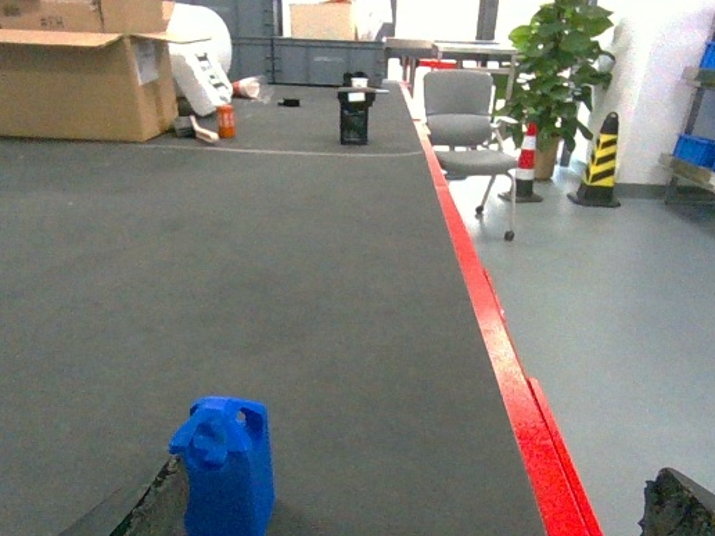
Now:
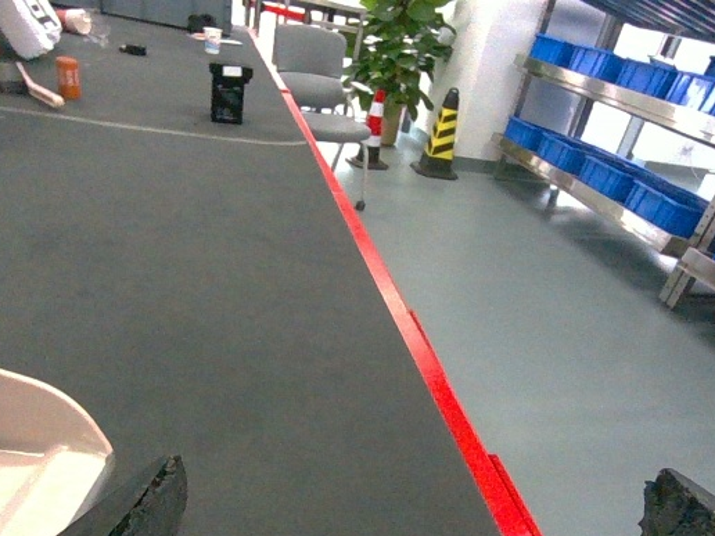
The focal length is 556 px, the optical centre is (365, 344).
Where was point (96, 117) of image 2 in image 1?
[242, 146]
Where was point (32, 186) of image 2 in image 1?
[177, 191]
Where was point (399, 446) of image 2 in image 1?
[431, 361]
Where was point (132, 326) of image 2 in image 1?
[222, 274]
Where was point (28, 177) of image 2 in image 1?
[176, 187]
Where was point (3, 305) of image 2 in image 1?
[129, 261]
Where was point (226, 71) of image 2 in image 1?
[351, 97]
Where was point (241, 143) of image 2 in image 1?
[362, 157]
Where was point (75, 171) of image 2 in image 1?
[214, 181]
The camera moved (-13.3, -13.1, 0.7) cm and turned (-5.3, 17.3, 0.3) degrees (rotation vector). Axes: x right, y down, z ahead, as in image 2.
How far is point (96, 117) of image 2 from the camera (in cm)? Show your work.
Match in image 1: (242, 146)
Lens distortion: small
Corrected for the turn = (242, 146) rotated by (5.3, -17.3, -0.3) degrees = (35, 57)
Parallax in x = 35 - 96 = -61 px
Pixels from centre = 35 - 365 = -330 px
Depth = (focal length × move right - pixels from centre × move ahead) / parallax = (556 × (-13.3) - (-330) × 0.7) / (-61) = (-7394.8 - (-231)) / (-61) = -7163.8 / (-61) = 117.4 cm
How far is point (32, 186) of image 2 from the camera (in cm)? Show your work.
Match in image 1: (177, 191)
Lens distortion: small
Corrected for the turn = (177, 191) rotated by (5.3, -17.3, -0.3) degrees = (-51, 103)
Parallax in x = -51 - 32 = -83 px
Pixels from centre = -51 - 365 = -416 px
Depth = (focal length × move right - pixels from centre × move ahead) / parallax = (556 × (-13.3) - (-416) × 0.7) / (-83) = (-7394.8 - (-291.2)) / (-83) = -7103.6 / (-83) = 85.6 cm
